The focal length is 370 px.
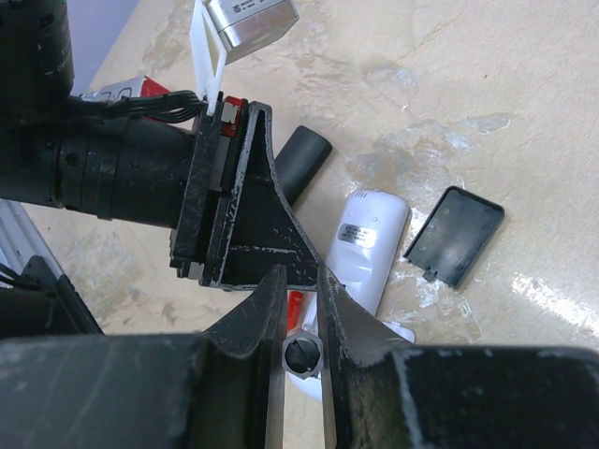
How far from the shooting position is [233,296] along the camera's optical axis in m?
0.307

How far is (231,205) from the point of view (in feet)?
0.608

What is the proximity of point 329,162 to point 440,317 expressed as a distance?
0.473 ft

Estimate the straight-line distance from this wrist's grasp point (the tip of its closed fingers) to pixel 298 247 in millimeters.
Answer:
71

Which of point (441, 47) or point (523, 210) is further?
point (441, 47)

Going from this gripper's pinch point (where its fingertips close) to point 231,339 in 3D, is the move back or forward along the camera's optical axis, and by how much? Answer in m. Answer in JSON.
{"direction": "back", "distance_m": 0.073}

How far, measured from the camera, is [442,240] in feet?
0.757

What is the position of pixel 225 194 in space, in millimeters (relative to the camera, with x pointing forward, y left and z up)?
(189, 42, 19)

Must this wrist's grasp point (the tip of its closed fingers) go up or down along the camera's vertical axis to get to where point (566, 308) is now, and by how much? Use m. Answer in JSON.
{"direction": "down", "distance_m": 0.024}

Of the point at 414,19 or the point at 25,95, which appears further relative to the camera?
the point at 414,19

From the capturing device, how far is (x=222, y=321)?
3.55 inches

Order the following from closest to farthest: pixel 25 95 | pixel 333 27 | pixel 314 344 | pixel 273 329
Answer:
pixel 273 329 → pixel 314 344 → pixel 25 95 → pixel 333 27

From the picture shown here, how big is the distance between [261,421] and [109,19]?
675 millimetres

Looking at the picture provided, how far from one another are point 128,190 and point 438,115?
208 mm

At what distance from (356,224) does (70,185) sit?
0.532 ft

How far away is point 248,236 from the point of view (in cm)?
20.3

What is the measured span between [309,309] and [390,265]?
6.4 centimetres

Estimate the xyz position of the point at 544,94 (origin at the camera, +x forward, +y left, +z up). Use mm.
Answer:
(229, -150, 86)

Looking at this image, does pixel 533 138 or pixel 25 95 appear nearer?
pixel 25 95

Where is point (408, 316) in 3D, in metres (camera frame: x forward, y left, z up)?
(0.233, -0.064, -0.055)

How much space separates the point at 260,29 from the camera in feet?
0.562

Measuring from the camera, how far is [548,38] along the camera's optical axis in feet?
0.778

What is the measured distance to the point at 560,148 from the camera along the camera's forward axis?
0.216 metres

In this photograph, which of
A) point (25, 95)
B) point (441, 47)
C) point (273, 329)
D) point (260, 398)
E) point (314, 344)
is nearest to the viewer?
point (260, 398)

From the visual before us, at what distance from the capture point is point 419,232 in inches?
9.29

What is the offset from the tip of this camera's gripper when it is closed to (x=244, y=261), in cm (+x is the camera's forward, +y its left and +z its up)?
(5.5, 3.3, 0.1)

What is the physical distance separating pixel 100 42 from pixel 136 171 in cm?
52.5
